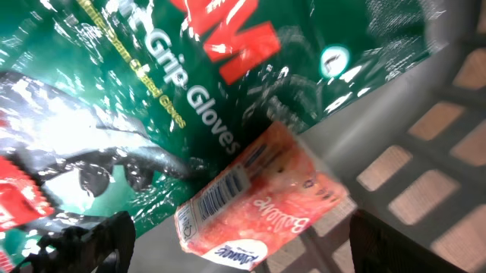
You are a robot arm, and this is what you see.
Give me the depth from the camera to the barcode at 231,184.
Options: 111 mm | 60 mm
111 mm
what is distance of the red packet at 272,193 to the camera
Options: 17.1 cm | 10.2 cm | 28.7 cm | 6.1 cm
10.2 cm
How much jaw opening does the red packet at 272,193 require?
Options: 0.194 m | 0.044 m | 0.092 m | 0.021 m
0.044 m
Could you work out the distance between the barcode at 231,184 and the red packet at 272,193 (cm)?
1.9 cm
